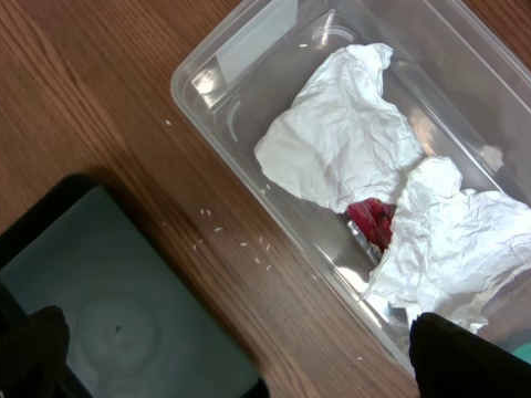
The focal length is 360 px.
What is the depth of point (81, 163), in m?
0.359
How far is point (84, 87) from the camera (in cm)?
36.0
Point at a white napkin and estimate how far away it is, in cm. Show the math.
Position in the image: (340, 153)
Edges: (302, 90), (405, 176)
Apparent size = √((405 - 302)² + (176 - 90)²) = 134 px
Real size ≈ 11.5 cm
Distance = focal length × real size / apparent size = 360 × 11.5 / 134 = 30.9 cm
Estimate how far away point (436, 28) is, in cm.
27.2
